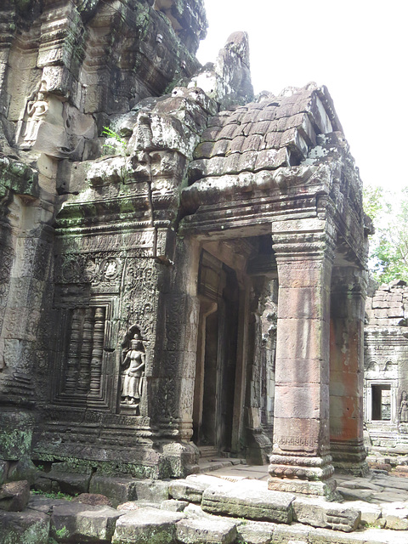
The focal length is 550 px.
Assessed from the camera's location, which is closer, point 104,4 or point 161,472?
point 161,472

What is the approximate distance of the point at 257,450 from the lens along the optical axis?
873 cm

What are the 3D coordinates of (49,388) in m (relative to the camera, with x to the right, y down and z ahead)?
(-2.04, 1.54, 7.32)

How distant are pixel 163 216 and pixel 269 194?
4.54 ft

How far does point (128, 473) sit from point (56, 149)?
182 inches

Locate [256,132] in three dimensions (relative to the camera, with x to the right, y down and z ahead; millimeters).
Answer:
(685, -1831, 7238)

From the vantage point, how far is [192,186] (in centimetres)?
707

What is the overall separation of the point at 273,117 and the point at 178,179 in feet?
5.10

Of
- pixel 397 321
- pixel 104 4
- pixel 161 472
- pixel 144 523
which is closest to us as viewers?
pixel 144 523

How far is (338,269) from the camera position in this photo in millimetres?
8758

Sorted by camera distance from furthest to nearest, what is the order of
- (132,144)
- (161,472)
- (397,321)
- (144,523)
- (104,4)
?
(397,321), (104,4), (132,144), (161,472), (144,523)

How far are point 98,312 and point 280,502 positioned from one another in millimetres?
3348

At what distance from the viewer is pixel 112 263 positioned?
7355mm

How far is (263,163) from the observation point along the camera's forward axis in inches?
264

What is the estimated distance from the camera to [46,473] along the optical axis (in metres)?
6.76

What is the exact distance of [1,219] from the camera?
730 cm

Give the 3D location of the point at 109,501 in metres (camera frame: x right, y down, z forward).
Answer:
(-1.04, 2.51, 6.06)

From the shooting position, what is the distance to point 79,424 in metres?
6.96

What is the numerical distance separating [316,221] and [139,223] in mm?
2322

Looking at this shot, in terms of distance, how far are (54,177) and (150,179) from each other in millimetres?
1712

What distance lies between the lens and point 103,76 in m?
8.78

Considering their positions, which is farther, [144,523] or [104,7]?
[104,7]

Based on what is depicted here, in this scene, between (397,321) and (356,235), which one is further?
(397,321)
